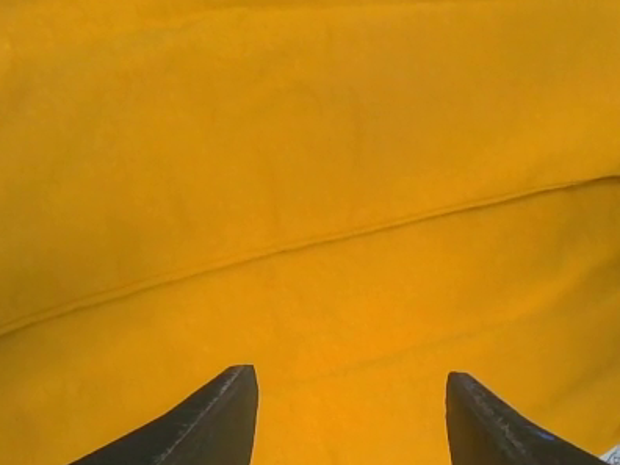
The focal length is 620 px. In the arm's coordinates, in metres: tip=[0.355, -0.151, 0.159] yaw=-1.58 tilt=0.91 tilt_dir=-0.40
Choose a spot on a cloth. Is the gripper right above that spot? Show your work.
Cloth: at (149, 171)
Where the gripper would land: (217, 333)
Offset right in the image ≈ -0.029 m
Offset up in the image ≈ 0.069 m
Image right, in the arm's axes = (cos(yaw), sin(yaw)) = (cos(-1.58), sin(-1.58)) = (-0.009, -1.000)
Image up, in the arm's axes = (-sin(yaw), cos(yaw)) = (1.000, -0.009)
Move = offset right × image right + offset up × image up = -0.029 × (-0.009, -1.000) + 0.069 × (1.000, -0.009) = (0.069, 0.028) m
New position = tip + move = (0.355, -0.151) + (0.069, 0.028) = (0.424, -0.123) m
Distance to move = √(0.069² + 0.028²) = 0.074 m
Lined up (within 0.02 m)? 0.074 ≥ 0.02, so no
